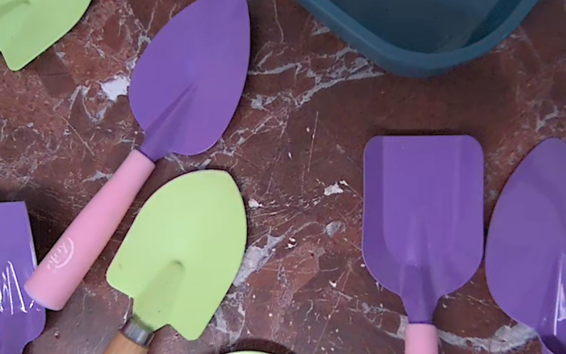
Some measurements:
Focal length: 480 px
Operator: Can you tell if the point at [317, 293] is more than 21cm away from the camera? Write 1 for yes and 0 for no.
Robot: 1
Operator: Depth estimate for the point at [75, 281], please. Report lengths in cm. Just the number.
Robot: 28.8
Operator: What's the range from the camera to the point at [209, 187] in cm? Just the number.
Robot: 30.4
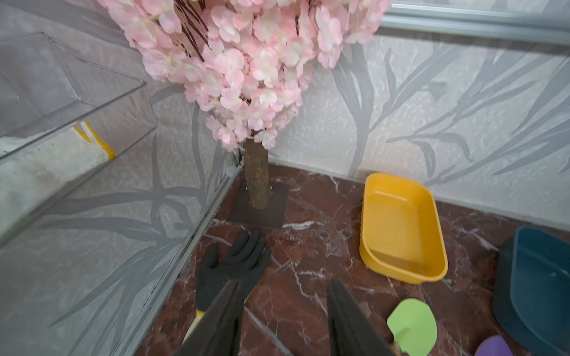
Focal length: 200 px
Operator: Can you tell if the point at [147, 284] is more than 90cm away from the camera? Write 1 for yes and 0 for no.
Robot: 0
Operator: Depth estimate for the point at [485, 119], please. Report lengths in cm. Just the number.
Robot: 44.1
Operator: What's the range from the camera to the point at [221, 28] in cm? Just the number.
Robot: 23.1
